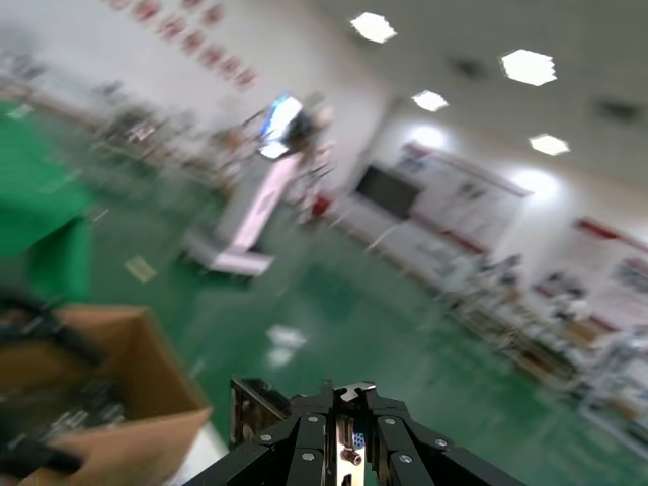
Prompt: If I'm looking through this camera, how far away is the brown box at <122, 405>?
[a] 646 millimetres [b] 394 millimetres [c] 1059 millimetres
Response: a

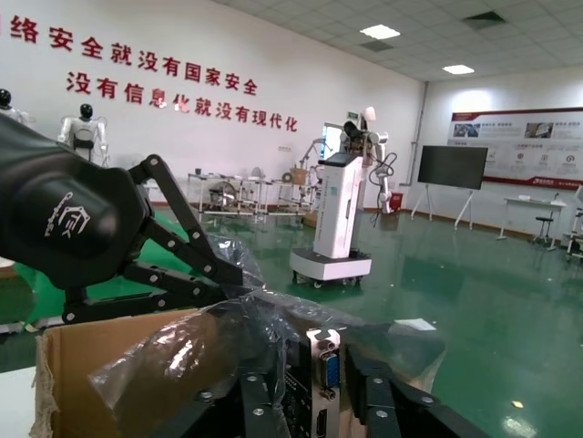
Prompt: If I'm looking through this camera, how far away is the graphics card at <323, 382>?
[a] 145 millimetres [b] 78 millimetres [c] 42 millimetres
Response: a

